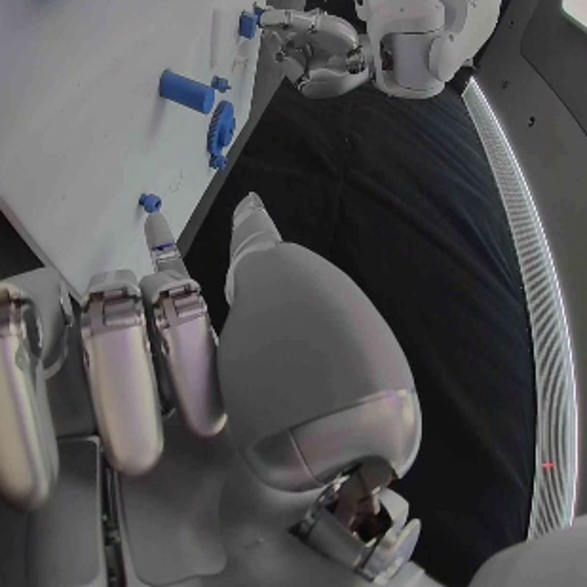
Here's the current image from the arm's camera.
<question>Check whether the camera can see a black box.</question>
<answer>no</answer>
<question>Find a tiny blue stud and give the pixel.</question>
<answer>(x=151, y=200)</answer>
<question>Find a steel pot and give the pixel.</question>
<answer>not in view</answer>
